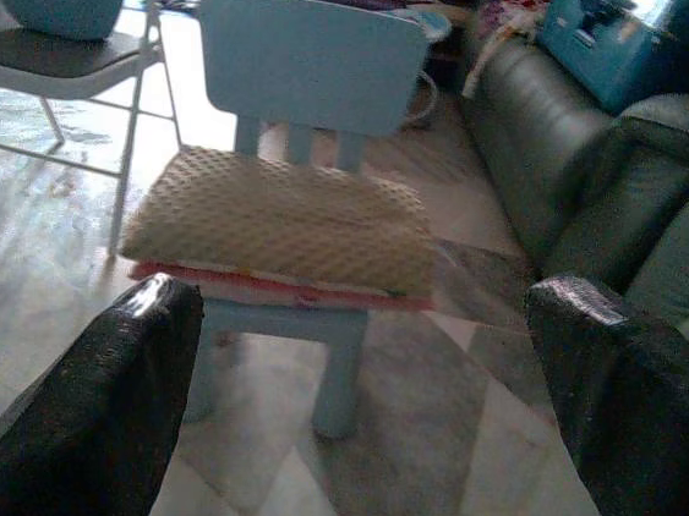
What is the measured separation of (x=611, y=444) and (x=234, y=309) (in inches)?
26.08

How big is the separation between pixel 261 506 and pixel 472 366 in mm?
531

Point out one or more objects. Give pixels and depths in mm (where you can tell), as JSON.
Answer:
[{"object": "beige pillow", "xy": [286, 218], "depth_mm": 694}, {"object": "small light blue chair", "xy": [310, 66]}, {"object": "dark sofa", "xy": [574, 155], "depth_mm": 1091}]

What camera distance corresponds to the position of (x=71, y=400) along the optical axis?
0.060m

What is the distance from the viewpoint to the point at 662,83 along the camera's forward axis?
3.351 ft

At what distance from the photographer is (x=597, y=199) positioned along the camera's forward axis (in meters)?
1.084

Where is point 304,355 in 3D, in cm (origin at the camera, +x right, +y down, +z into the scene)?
(-8.4, 20.1, 102.7)

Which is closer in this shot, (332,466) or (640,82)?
(332,466)

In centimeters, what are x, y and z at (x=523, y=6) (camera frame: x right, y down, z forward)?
(58.7, -82.8, 165.9)

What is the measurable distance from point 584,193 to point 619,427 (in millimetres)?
1154

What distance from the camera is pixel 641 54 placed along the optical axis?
3.388 ft

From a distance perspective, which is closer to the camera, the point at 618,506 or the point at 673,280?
the point at 618,506

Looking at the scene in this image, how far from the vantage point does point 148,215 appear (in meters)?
0.659

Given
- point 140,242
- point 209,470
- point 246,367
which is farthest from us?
point 246,367

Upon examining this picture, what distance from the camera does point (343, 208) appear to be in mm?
737

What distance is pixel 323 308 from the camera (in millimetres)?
718

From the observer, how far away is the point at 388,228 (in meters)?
0.726

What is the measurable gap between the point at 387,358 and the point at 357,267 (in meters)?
0.446
